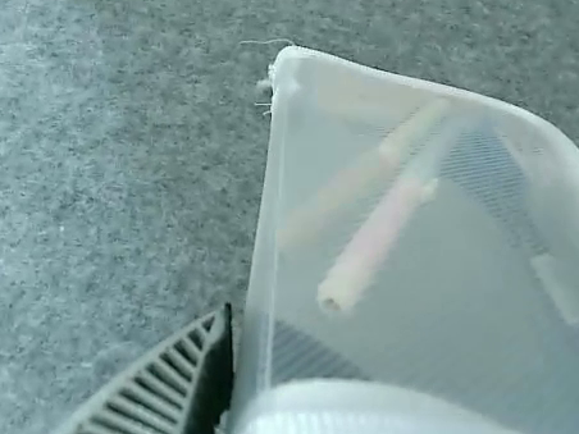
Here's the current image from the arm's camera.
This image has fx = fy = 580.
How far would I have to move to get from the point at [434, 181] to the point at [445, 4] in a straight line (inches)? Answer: about 6.8 in
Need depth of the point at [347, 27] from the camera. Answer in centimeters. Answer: about 31.7 cm
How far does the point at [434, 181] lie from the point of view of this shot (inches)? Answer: about 8.0 in
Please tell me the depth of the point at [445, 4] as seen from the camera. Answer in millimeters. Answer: about 331 mm
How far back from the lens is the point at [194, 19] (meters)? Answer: about 0.316 m
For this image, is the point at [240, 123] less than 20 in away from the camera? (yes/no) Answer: yes
